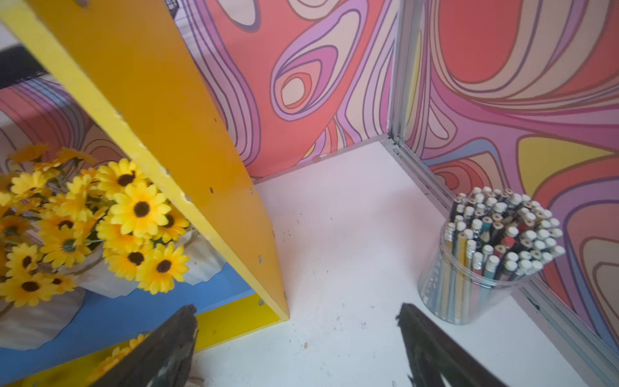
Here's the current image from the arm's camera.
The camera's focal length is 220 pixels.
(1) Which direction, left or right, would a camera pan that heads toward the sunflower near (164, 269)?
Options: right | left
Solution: left
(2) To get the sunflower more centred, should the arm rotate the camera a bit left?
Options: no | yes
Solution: yes
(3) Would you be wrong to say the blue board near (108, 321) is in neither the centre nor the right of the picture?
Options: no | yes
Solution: no
